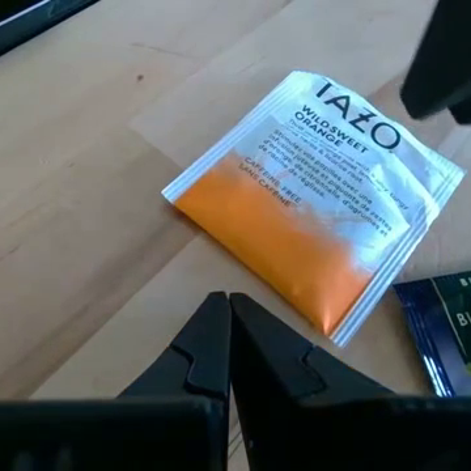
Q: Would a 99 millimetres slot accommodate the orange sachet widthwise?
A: Yes.
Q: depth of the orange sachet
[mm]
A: Approx. 119 millimetres.
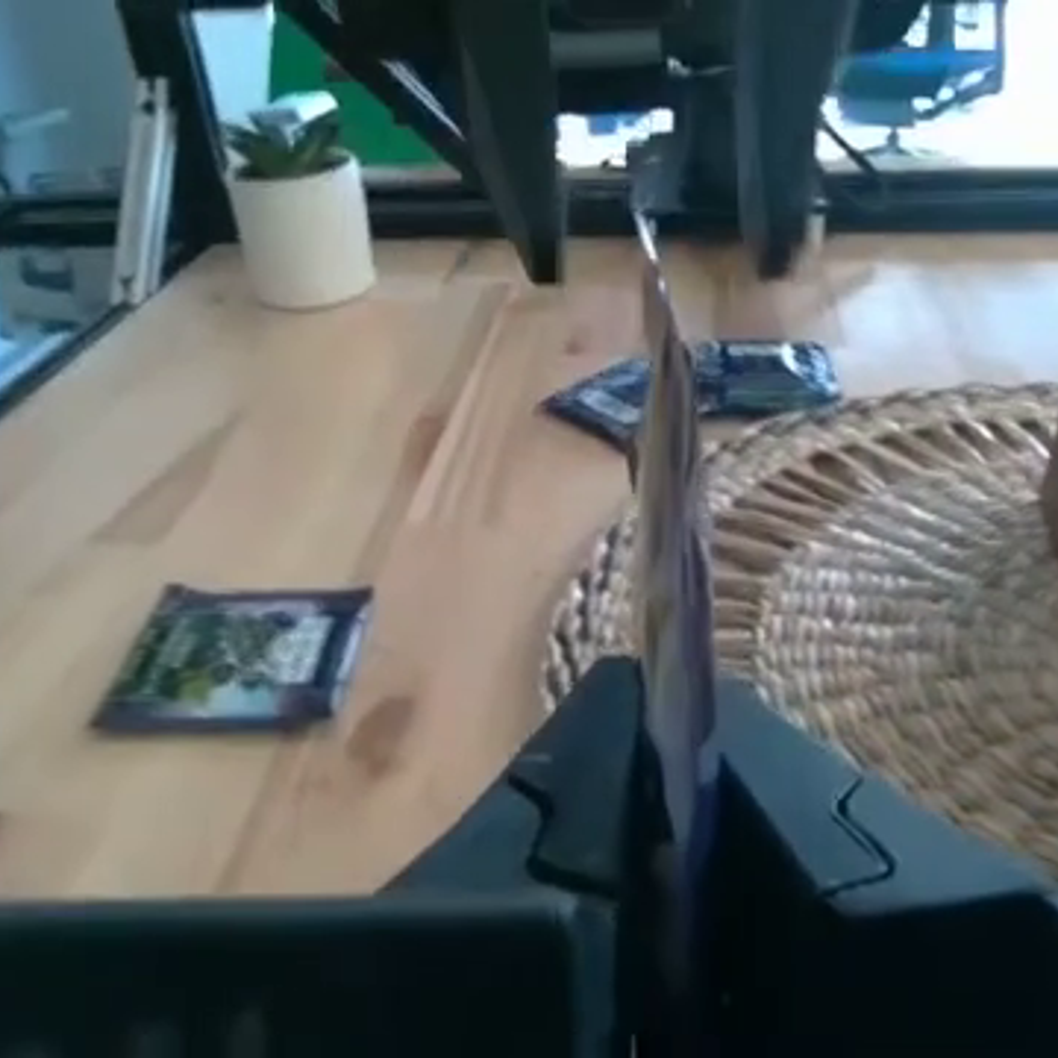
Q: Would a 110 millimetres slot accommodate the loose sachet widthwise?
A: Yes.
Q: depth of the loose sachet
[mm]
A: Approx. 312 millimetres.
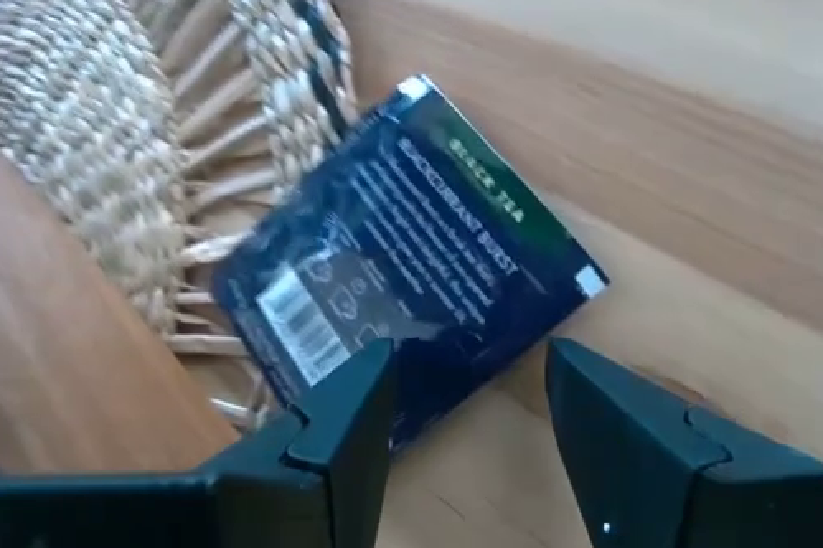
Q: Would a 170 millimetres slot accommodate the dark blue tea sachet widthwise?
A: Yes.
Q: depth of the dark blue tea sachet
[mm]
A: Approx. 119 millimetres.
